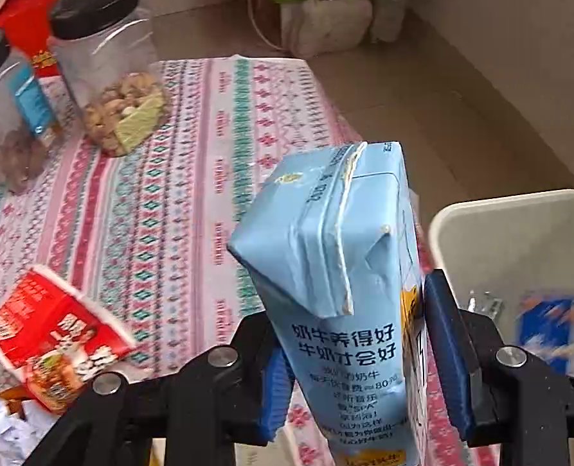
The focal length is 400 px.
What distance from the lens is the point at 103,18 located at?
0.28 m

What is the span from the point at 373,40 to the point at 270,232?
99.7 centimetres

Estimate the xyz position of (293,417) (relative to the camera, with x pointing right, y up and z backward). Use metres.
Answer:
(-0.001, -0.130, -0.259)

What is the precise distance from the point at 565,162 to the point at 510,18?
311 mm

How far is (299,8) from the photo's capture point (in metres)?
0.80

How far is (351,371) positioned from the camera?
81 millimetres

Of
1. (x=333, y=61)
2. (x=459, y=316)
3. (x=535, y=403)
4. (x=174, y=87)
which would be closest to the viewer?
(x=535, y=403)

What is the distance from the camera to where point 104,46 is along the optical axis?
302mm

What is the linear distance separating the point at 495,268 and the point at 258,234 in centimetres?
45.4

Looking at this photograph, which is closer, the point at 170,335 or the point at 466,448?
the point at 466,448

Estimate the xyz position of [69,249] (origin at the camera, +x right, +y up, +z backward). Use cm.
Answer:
(-21.1, -2.1, -34.0)

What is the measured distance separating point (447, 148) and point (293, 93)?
1.440 ft

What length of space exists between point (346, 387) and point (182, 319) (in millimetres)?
241

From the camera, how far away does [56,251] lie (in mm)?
339

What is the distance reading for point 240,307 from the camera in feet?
1.00

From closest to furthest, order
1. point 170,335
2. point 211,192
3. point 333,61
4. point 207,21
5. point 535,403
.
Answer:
point 535,403 < point 170,335 < point 211,192 < point 333,61 < point 207,21

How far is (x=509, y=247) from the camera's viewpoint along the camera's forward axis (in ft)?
1.34

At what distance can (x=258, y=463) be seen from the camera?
202 millimetres

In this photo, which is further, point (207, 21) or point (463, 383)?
point (207, 21)

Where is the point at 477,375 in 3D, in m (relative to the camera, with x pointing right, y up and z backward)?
(0.037, -0.030, -0.070)

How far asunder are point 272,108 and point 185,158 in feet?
0.38

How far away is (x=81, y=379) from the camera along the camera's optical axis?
0.22 m

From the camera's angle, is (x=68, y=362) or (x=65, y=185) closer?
(x=68, y=362)
